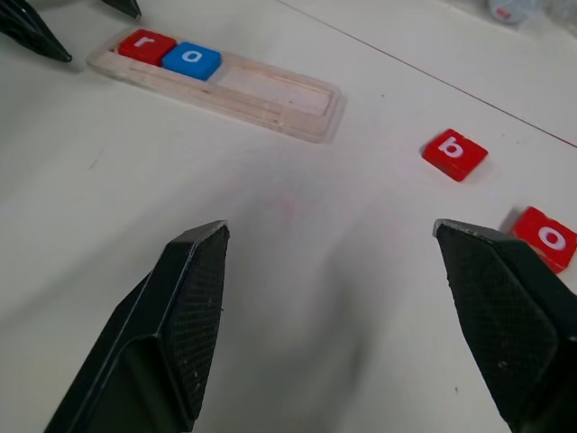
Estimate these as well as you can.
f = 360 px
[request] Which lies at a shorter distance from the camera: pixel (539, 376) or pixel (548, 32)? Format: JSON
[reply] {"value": "pixel (539, 376)"}
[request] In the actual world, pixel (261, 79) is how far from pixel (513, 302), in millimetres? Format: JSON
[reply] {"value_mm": 208}
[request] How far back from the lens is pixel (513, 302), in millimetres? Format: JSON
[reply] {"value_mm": 66}
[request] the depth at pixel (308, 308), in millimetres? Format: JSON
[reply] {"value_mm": 149}
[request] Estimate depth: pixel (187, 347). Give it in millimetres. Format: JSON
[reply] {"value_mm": 67}
